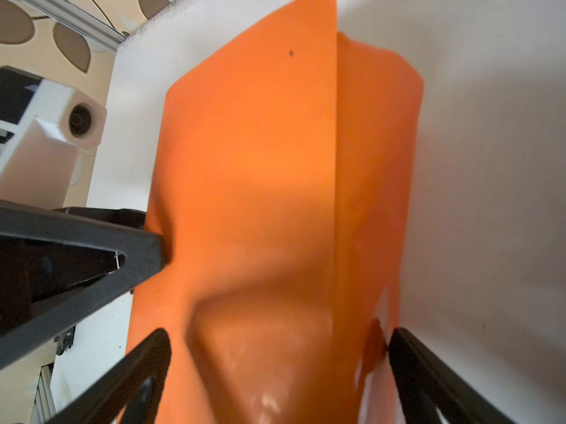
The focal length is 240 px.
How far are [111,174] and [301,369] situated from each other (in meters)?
0.50

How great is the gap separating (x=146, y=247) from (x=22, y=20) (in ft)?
2.20

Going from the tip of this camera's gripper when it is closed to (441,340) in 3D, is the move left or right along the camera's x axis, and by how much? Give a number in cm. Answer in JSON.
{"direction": "right", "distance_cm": 7.6}

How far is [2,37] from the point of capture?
0.43 metres

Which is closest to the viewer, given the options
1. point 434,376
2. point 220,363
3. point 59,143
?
point 434,376

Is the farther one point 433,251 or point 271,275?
point 433,251

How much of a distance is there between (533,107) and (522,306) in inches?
3.09

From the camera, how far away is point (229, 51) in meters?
0.10

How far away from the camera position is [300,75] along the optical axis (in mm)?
75

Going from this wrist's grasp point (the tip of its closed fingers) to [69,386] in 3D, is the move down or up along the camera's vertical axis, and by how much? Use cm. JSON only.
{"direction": "down", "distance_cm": 24.7}

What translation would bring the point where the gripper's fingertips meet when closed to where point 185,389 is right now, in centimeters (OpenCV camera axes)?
(-3.8, 1.9, 0.2)

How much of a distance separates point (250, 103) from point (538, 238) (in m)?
0.12

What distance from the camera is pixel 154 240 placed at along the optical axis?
0.341ft

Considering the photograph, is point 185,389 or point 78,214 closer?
point 185,389

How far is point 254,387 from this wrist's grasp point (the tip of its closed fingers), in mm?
18

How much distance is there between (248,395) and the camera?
3.20 inches

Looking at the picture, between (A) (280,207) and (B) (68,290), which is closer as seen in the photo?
(A) (280,207)

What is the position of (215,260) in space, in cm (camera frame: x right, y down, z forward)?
(-2.6, 1.8, 9.3)

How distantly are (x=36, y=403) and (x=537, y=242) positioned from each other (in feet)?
2.92

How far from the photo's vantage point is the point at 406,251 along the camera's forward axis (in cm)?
12.6

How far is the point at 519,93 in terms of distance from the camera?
0.342ft

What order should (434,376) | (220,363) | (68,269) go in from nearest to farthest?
(434,376) → (220,363) → (68,269)

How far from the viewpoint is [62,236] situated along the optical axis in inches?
3.79

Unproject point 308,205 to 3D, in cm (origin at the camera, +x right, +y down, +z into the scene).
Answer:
(0.8, -0.2, 7.2)

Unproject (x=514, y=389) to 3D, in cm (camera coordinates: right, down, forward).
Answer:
(9.2, 6.6, 9.7)

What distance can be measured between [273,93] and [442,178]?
9.4 centimetres

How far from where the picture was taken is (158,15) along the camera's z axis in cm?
39.2
